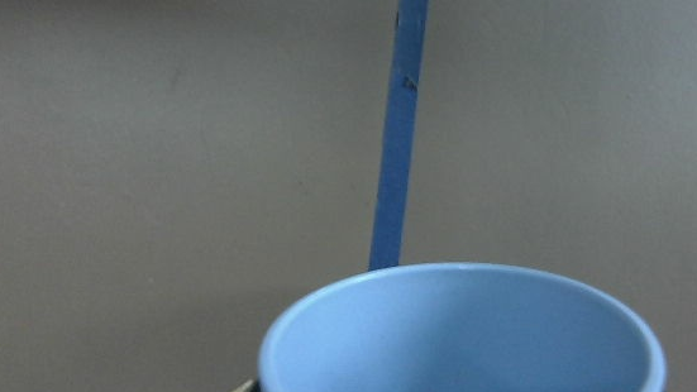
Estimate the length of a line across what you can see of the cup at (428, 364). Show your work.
True span ~ 9.4 cm
Opposite edges: (259, 364), (664, 364)
Span in pixels = 664 - 259 = 405 px
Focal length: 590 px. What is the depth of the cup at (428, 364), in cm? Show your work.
Distance = focal length * true span / span in pixels = 590 * 9.4 / 405 = 13.7 cm
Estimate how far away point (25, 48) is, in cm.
17.8
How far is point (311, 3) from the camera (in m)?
0.20
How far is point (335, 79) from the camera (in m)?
0.20
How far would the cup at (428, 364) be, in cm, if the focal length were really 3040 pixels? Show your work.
Distance = focal length * true span / span in pixels = 3040 * 9.4 / 405 = 70.6 cm
